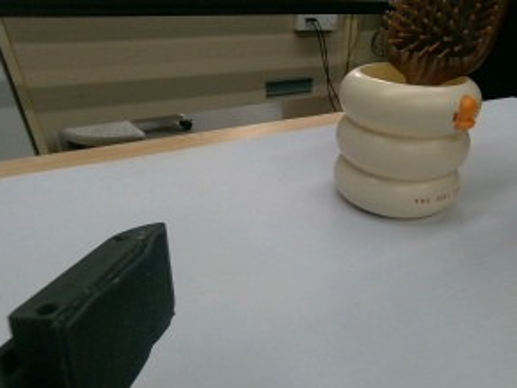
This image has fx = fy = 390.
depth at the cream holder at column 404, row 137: 26.3 cm
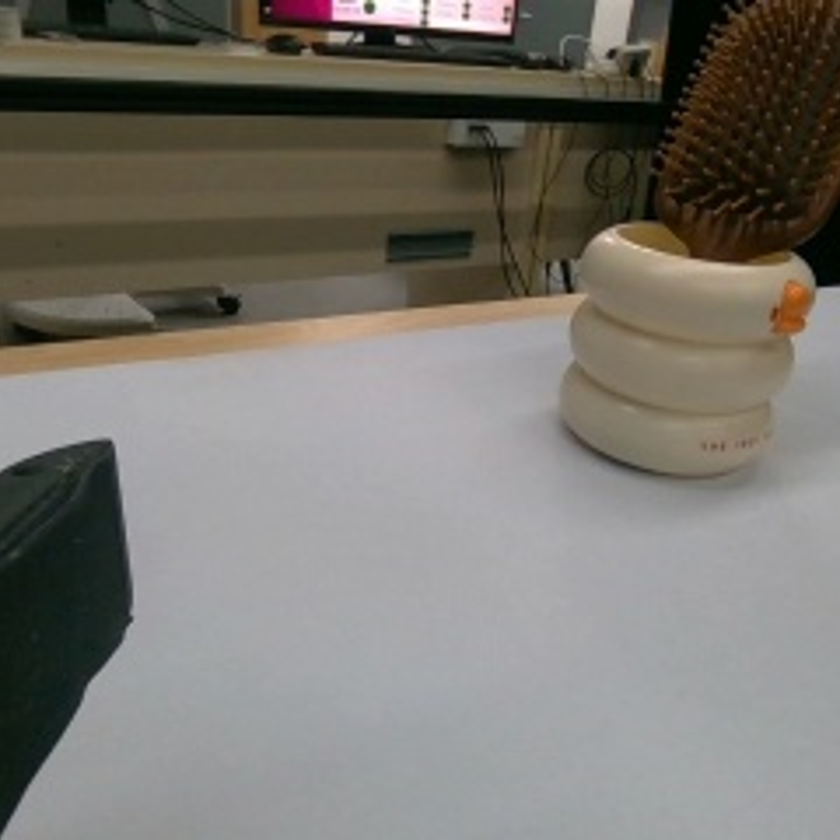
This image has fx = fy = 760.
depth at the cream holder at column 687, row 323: 31.3 cm
